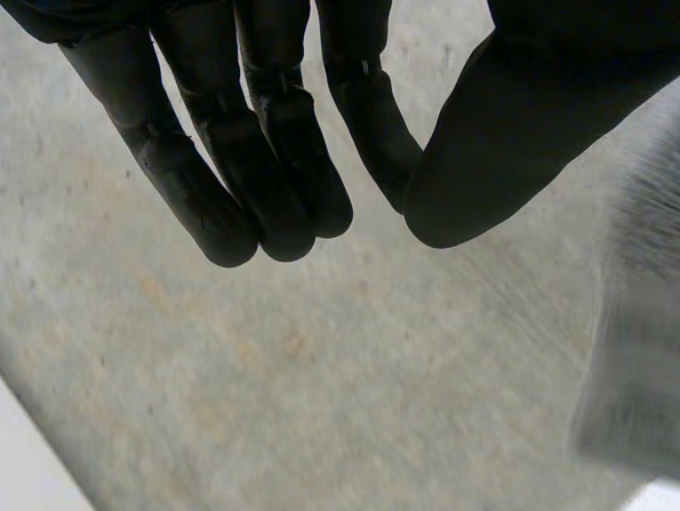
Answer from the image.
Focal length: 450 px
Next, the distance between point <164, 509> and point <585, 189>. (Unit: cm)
68.8

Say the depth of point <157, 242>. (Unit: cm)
61.1

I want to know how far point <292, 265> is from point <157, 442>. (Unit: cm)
28.8

